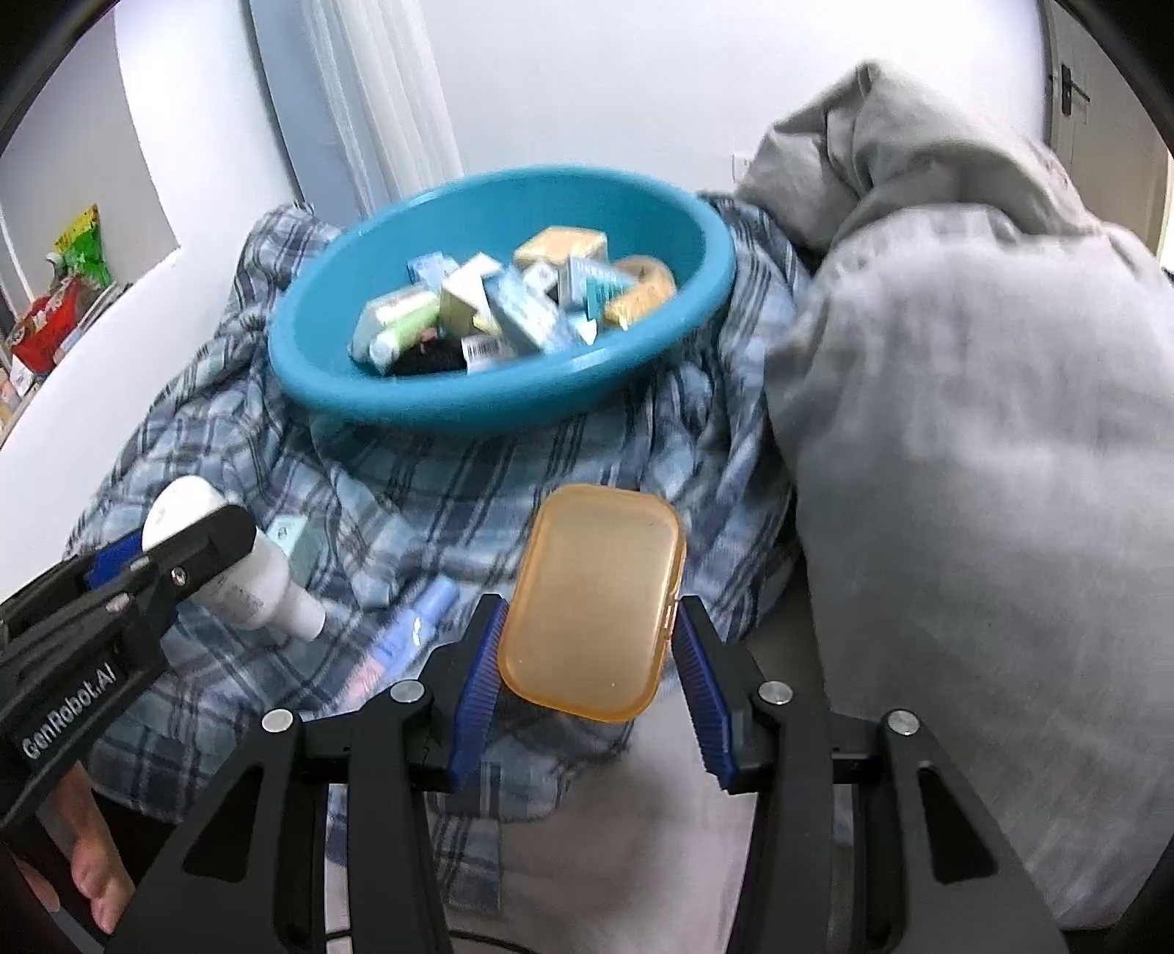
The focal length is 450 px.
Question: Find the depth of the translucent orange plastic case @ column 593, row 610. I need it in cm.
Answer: Depth: 10.4 cm.

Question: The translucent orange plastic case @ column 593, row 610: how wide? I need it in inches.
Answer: About 1.5 in, judging by the image.

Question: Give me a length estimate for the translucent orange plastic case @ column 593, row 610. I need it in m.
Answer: 0.057 m or so.

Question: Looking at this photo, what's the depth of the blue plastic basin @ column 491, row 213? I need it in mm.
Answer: I'd say 390 mm.

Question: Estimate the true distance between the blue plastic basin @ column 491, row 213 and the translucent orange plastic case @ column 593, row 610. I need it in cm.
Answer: Straight line: 43.3 cm.

